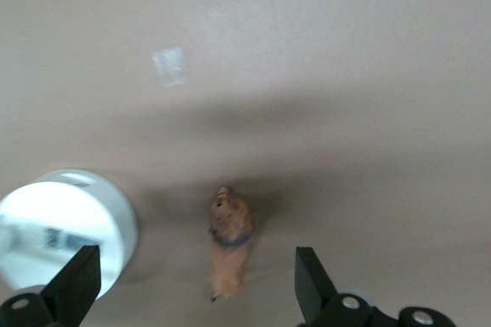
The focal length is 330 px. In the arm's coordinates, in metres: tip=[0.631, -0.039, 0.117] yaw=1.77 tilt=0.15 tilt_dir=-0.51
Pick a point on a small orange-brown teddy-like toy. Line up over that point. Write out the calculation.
Small orange-brown teddy-like toy: at (231, 217)
Spot straight below the gripper: (222, 169)
Offset right in the picture ≈ 0.012 m
Offset up in the picture ≈ -0.012 m
Picture right, in the arm's axes = (cos(yaw), sin(yaw)) = (cos(1.77), sin(1.77)) = (-0.198, 0.980)
Picture up, in the arm's axes = (-sin(yaw), cos(yaw)) = (-0.980, -0.198)
Move = offset right × picture right + offset up × picture up = 0.012 × (-0.198, 0.980) + (-0.012) × (-0.980, -0.198) = (0.009, 0.014) m
New position = tip + move = (0.631, -0.039) + (0.009, 0.014) = (0.640, -0.025) m
Distance to move = √(0.009² + 0.014²) = 0.017 m
Lined up before moving (within 0.02 m)? 0.017 < 0.02, so yes
